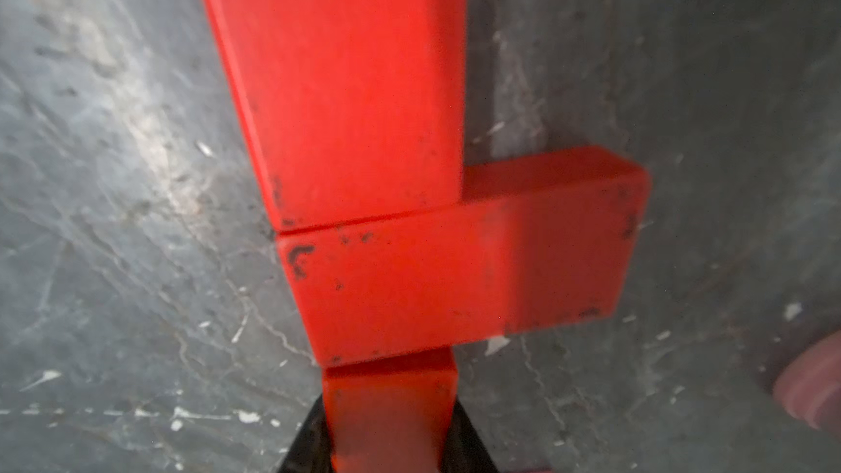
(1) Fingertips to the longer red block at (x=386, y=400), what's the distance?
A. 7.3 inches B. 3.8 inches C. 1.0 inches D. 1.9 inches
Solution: C
